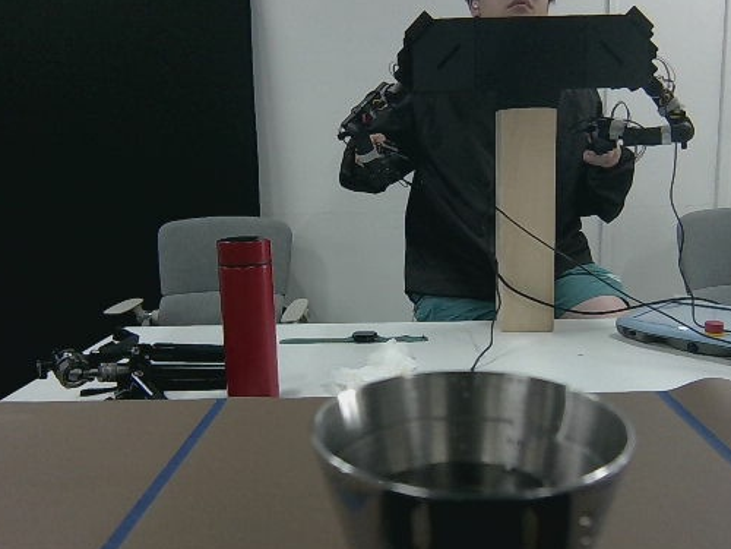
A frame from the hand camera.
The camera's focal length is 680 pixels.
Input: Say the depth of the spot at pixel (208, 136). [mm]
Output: 2324 mm.
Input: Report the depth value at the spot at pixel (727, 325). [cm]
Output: 109.1 cm.
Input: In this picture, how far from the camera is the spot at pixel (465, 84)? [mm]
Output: 1154 mm.
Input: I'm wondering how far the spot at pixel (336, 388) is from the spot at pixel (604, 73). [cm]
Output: 69.2 cm.
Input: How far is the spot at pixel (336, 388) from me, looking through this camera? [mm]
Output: 947 mm.
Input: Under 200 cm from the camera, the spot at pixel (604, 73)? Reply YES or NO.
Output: YES.
